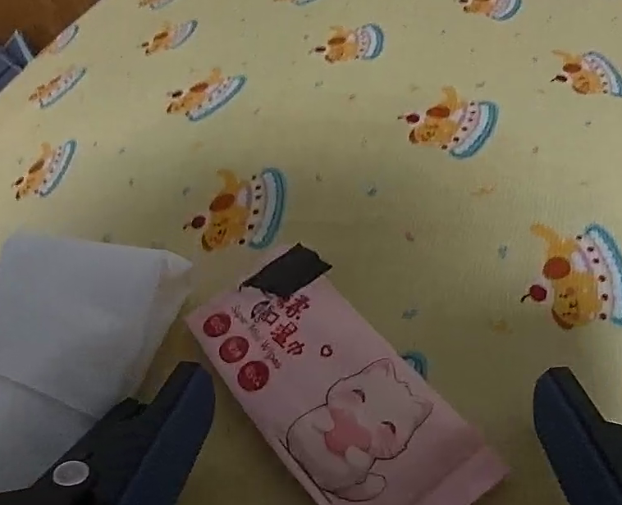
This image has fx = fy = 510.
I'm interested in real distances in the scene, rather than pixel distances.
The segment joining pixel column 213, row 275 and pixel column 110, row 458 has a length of 8.6 centimeters.
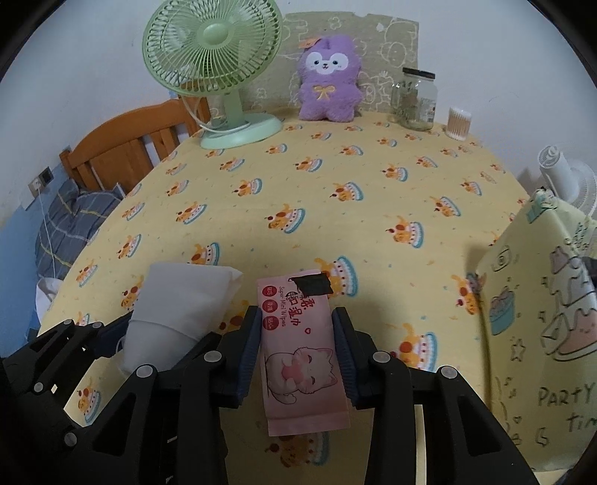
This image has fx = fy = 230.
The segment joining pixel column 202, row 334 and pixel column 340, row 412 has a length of 8.2 centimeters.
